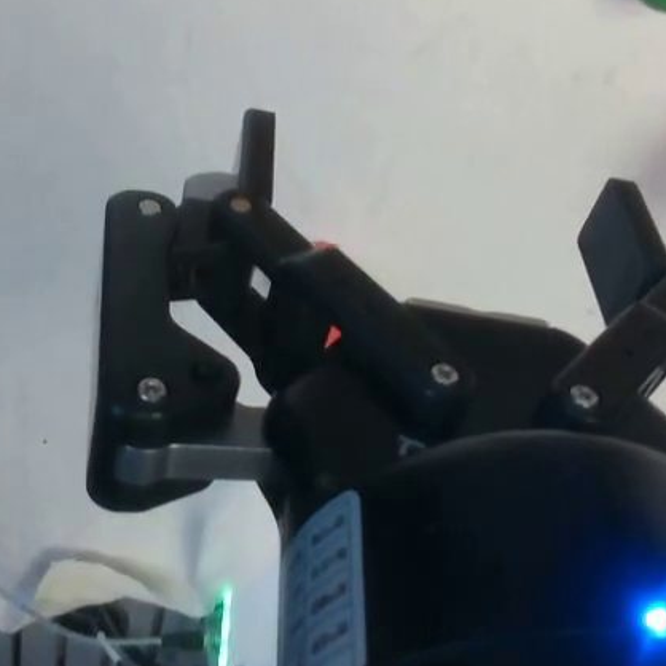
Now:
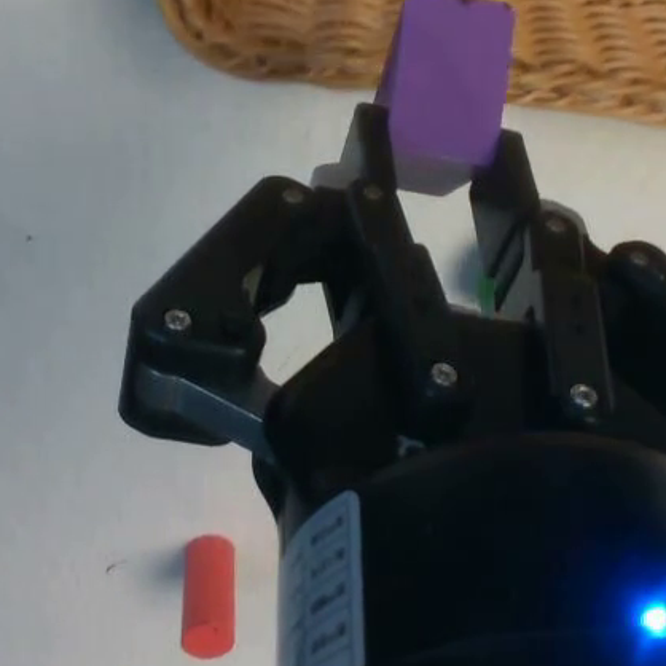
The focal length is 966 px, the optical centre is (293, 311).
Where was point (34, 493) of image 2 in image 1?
[150, 160]
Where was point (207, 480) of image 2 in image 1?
[318, 165]
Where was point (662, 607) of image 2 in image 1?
on the gripper
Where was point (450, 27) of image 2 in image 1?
out of view
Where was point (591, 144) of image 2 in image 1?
out of view
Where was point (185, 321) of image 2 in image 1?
moved
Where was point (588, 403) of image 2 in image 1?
on the gripper
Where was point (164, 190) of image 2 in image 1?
out of view
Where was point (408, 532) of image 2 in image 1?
on the gripper
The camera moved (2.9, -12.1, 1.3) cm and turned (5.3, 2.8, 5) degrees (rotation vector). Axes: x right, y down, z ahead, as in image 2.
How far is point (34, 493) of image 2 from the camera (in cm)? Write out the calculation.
In image 1: (150, 160)
Lens distortion: small
Corrected for the turn = (150, 160) rotated by (-5.3, -2.8, -5) degrees = (94, 265)
Parallax in y = 265 - 493 = -228 px
Pixels from centre = 265 - 311 = -46 px
Depth = (focal length · move down - pixels from centre · move ahead) / parallax = (966 · (-12.1) - (-46) · 1.3) / (-228) = (-11688.6 - (-59.8)) / (-228) = -11628.8 / (-228) = 51.0 cm
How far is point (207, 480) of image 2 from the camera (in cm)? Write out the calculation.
In image 1: (318, 165)
Lens distortion: small
Corrected for the turn = (318, 165) rotated by (-5.3, -2.8, -5) degrees = (262, 256)
Parallax in y = 256 - 480 = -224 px
Pixels from centre = 256 - 311 = -55 px
Depth = (focal length · move down - pixels from centre · move ahead) / parallax = (966 · (-12.1) - (-55) · 1.3) / (-224) = (-11688.6 - (-71.5)) / (-224) = -11617.1 / (-224) = 51.9 cm
